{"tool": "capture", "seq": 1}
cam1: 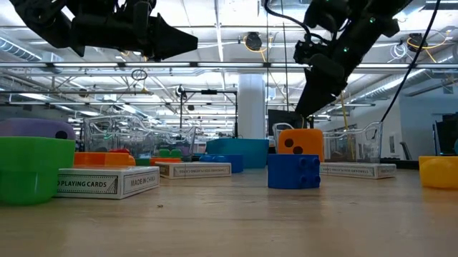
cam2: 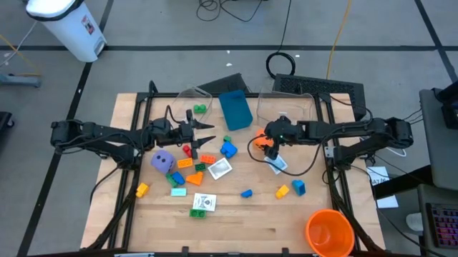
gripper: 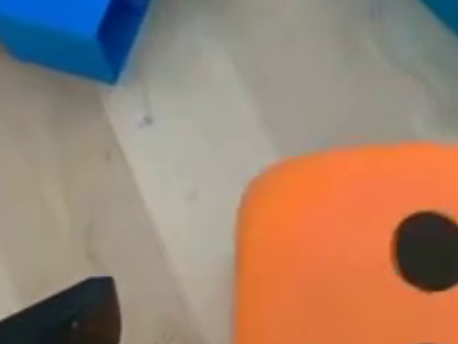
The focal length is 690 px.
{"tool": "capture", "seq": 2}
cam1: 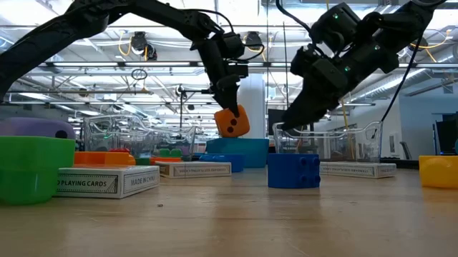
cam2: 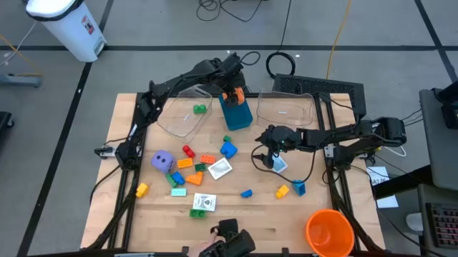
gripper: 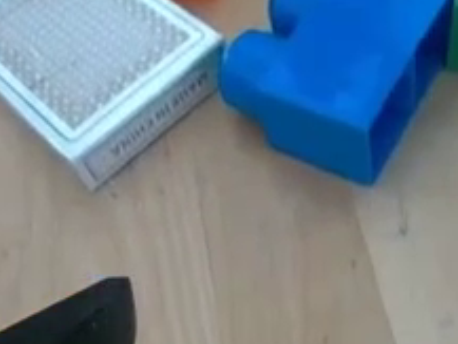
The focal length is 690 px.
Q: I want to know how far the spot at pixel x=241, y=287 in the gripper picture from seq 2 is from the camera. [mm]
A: 203
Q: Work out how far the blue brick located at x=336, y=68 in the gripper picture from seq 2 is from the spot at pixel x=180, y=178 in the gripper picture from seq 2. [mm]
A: 64
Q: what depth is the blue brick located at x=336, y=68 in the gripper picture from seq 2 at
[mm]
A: 199
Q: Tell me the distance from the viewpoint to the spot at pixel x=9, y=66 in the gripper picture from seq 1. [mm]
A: 248
